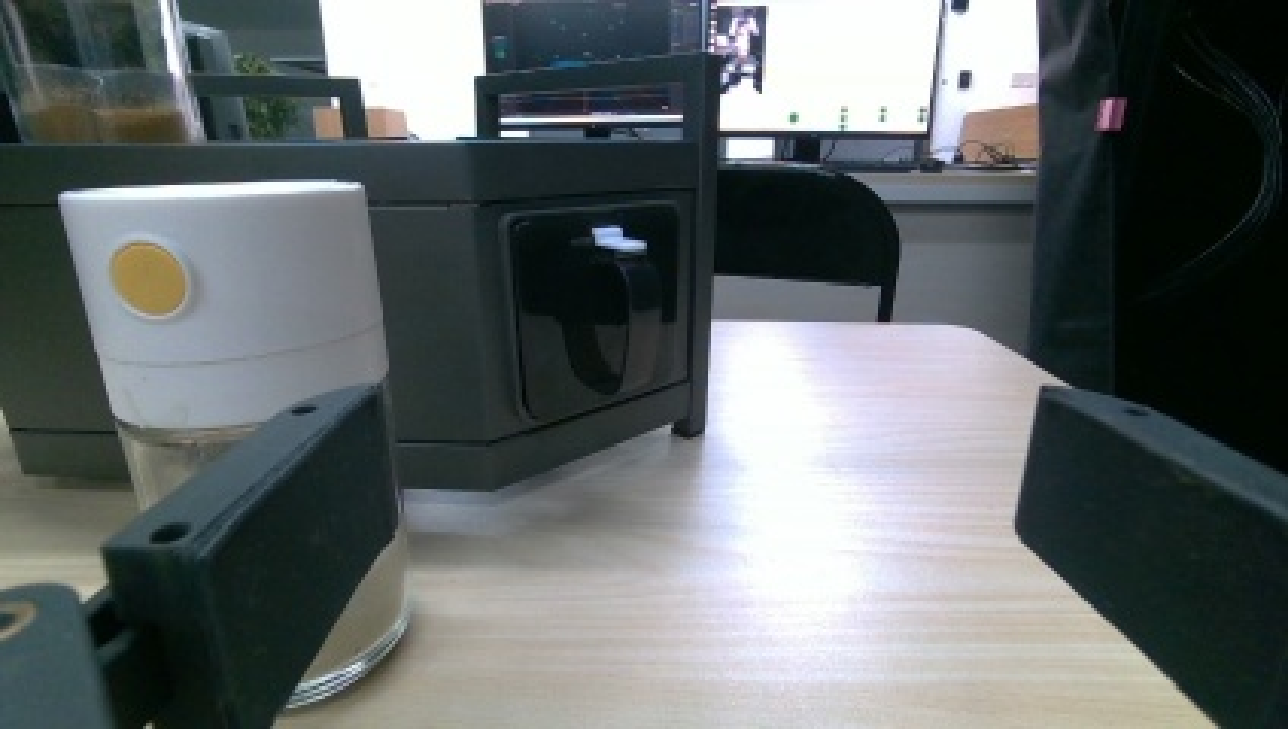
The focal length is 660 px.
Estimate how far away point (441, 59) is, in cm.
373.0
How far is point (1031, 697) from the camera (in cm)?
14.0
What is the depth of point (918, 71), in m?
1.696
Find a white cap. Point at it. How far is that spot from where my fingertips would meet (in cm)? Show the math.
Where the fingertips would meet: pixel (694, 403), depth ~ 11.2 cm
White cap: pixel (226, 265), depth ~ 12.1 cm
Forward = object depth - fingertip depth = 12.1 - 11.2 = 0.9 cm
Right of the fingertips ~ -8.5 cm
Down from the fingertips ~ -2.5 cm
Straight-line distance = sqrt(forward**2 + right**2 + down**2) = sqrt(0.9**2 + (-8.5)**2 + (-2.5)**2) = 8.9 cm
